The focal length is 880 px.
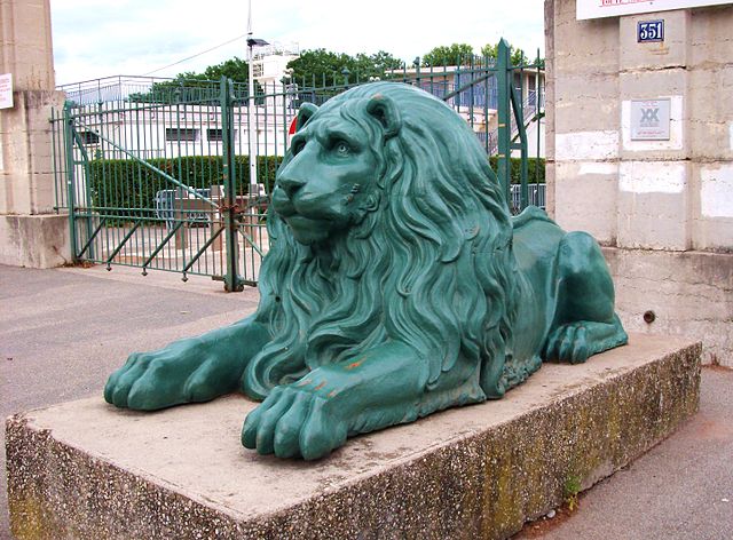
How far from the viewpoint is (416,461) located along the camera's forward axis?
283 centimetres

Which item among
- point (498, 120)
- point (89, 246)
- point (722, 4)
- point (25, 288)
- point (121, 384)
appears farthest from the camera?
point (89, 246)

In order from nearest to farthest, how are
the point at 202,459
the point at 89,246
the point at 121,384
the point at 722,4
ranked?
the point at 202,459 → the point at 121,384 → the point at 722,4 → the point at 89,246

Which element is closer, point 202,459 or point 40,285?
point 202,459

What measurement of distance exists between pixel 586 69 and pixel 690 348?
3.16 metres

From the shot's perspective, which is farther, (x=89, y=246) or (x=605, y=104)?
(x=89, y=246)

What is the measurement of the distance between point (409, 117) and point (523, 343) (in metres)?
1.21

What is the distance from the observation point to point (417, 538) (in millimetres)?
2893

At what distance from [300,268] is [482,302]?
2.35 feet

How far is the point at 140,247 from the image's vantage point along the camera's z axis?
1634cm

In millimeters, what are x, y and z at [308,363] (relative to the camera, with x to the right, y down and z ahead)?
(-218, 351, 3311)

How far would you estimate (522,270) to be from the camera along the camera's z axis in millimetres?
4008

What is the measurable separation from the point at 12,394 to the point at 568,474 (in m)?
3.86

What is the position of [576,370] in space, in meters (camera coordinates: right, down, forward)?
(0.97, 0.46, 4.05)

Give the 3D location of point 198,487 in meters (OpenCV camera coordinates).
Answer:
(-0.49, 0.64, 2.58)

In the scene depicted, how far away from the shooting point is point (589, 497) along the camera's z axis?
3795mm

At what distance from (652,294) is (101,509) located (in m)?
5.02

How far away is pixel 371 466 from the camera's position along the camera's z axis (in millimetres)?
2758

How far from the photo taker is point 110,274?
40.0ft

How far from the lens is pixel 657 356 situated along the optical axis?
434cm

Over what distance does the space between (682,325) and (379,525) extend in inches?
183

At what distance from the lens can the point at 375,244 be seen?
10.5 feet

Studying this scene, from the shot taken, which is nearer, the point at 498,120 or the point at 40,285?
the point at 498,120
